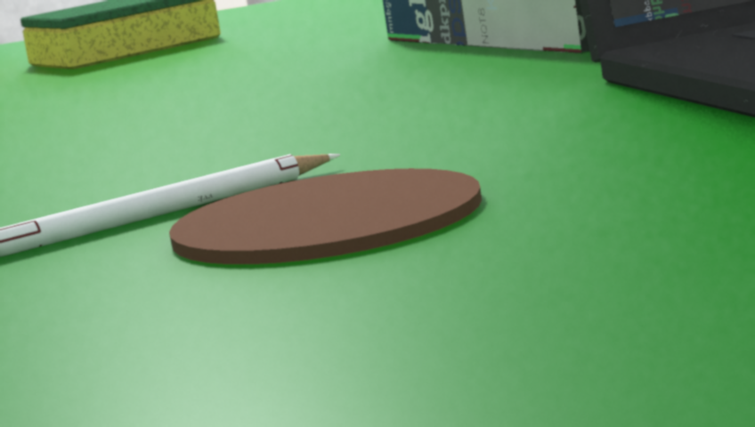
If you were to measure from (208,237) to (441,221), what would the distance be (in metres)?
0.068

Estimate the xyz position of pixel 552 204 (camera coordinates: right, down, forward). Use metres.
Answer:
(0.050, -0.003, 0.497)

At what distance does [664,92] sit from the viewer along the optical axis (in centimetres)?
63.2

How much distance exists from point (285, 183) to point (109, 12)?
0.467 meters

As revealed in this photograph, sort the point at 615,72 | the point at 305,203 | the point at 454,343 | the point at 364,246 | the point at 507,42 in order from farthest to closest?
the point at 507,42, the point at 615,72, the point at 305,203, the point at 364,246, the point at 454,343

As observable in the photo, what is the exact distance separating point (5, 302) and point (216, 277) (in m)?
0.059

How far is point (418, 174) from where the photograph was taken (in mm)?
545

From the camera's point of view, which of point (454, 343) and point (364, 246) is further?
point (364, 246)

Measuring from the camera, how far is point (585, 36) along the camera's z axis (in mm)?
766

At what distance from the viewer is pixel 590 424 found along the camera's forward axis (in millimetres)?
322

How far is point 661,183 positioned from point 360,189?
9.3 cm

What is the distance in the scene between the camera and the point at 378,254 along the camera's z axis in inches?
18.50

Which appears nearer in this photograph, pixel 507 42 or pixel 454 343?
pixel 454 343

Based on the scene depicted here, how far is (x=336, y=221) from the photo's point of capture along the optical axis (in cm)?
49.9

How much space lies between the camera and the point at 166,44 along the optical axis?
1023 mm

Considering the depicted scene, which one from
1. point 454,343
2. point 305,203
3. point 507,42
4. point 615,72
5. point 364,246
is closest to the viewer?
point 454,343

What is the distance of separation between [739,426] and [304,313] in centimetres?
14.1

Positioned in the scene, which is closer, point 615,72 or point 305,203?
point 305,203

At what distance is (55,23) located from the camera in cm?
99.4

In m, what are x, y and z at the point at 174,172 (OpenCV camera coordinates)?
(-0.074, -0.015, 0.634)

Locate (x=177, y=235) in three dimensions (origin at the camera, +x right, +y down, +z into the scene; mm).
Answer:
(-59, 6, 512)

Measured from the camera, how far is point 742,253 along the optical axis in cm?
41.9

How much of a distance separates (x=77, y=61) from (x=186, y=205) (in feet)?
1.475
